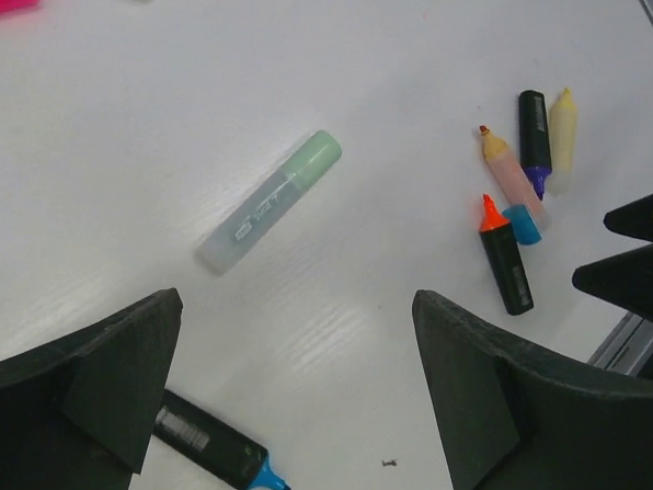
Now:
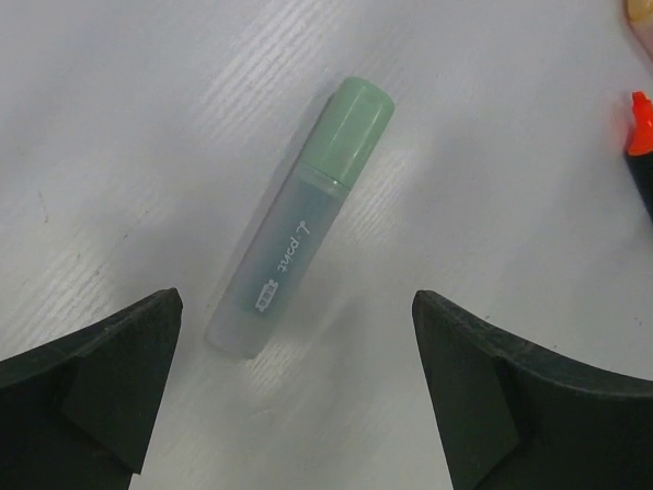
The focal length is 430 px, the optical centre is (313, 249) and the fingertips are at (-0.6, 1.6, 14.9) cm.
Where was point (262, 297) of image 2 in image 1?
[240, 231]
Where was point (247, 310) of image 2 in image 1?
[229, 236]
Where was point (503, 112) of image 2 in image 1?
[406, 181]
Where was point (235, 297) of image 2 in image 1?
[223, 229]
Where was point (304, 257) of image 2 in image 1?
[271, 216]
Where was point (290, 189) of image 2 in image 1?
[276, 176]
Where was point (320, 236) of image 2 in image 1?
[284, 208]
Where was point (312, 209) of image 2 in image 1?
[284, 191]
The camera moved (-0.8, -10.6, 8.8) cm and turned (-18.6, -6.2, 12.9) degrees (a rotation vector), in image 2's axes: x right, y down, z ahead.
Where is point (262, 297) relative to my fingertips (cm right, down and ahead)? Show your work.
Same point in image 1: (240, 231)
Lens distortion: small
Without the rotation = (240, 231) rotated by (18.6, 6.2, -12.9) degrees = (266, 99)
Disparity in y = 99 − 297 = -198 px
Pixels from centre = 99 − 249 = -150 px
Depth = (focal length × move down − pixels from centre × move ahead) ÷ disparity = (430 × (-10.6) − (-150) × 8.8) ÷ (-198) = (-4558 − (-1320)) ÷ (-198) = -3238 ÷ (-198) = 16.4 cm
Right of the camera = (x − centre x) × depth ÷ focal length = (262 − 313) × 16.4 ÷ 430 = -1.9 cm
Down from the camera = (y − centre y) × depth ÷ focal length = (297 − 249) × 16.4 ÷ 430 = 1.8 cm
From the fingertips = (right, down, depth) − fingertips = (-1.9, 1.8, 16.4) − (-0.6, 1.6, 14.9) = (-1.3, 0.2, 1.5) cm
Would the fingertips close on that exact spot? maybe
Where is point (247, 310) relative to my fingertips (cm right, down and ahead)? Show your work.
Same point in image 1: (229, 236)
Lens distortion: small
Without the rotation = (229, 236) rotated by (18.6, 6.2, -12.9) degrees = (256, 107)
Disparity in y = 107 − 310 = -203 px
Pixels from centre = 107 − 249 = -142 px
Depth = (focal length × move down − pixels from centre × move ahead) ÷ disparity = (430 × (-10.6) − (-142) × 8.8) ÷ (-203) = (-4558 − (-1249.6)) ÷ (-203) = -3308.4 ÷ (-203) = 16.3 cm
Right of the camera = (x − centre x) × depth ÷ focal length = (247 − 313) × 16.3 ÷ 430 = -2.5 cm
Down from the camera = (y − centre y) × depth ÷ focal length = (310 − 249) × 16.3 ÷ 430 = 2.3 cm
From the fingertips = (right, down, depth) − fingertips = (-2.5, 2.3, 16.3) − (-0.6, 1.6, 14.9) = (-1.9, 0.7, 1.4) cm
Would the fingertips close on that exact spot? maybe
